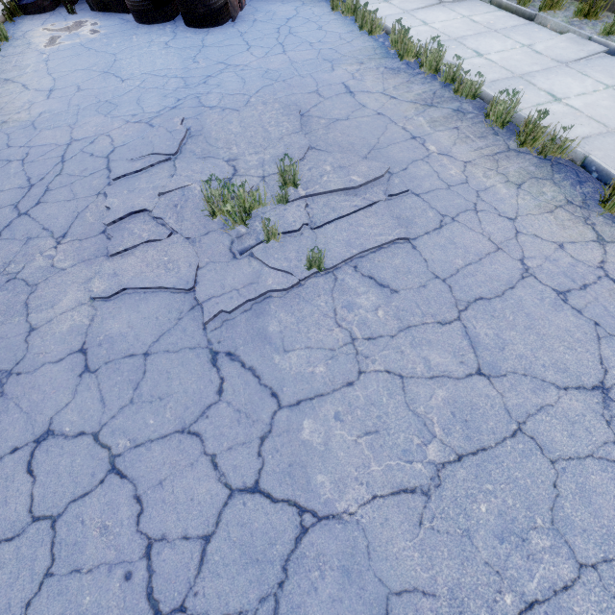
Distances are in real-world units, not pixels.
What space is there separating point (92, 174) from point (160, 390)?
3.67 meters

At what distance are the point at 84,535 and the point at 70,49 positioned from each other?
33.1ft

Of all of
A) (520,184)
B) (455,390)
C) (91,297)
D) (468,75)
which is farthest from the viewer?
(468,75)

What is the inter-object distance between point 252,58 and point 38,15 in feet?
25.4

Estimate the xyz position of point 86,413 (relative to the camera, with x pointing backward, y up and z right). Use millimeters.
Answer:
(-2545, -879, -1833)

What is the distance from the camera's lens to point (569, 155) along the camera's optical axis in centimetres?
404

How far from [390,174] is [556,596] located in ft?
13.6

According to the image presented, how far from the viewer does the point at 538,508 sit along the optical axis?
2051mm

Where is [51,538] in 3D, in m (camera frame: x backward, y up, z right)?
(-2.09, -1.57, -1.74)

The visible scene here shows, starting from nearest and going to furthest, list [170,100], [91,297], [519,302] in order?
1. [519,302]
2. [91,297]
3. [170,100]

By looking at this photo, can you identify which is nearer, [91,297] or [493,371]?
[493,371]

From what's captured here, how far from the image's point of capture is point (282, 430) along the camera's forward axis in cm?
240

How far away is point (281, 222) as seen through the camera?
3.60 metres

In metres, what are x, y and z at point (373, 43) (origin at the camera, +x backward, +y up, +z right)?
(-6.55, 5.62, 1.40)

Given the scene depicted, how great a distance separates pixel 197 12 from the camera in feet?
23.9

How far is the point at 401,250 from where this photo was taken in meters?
3.35

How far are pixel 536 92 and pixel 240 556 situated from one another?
7.33 metres

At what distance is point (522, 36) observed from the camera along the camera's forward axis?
6.38 meters

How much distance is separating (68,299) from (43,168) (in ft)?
9.14

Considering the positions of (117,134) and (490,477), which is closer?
(490,477)

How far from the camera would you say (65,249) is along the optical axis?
3.61 meters

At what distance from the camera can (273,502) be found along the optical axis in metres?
2.14

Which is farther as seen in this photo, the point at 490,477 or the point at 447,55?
the point at 447,55
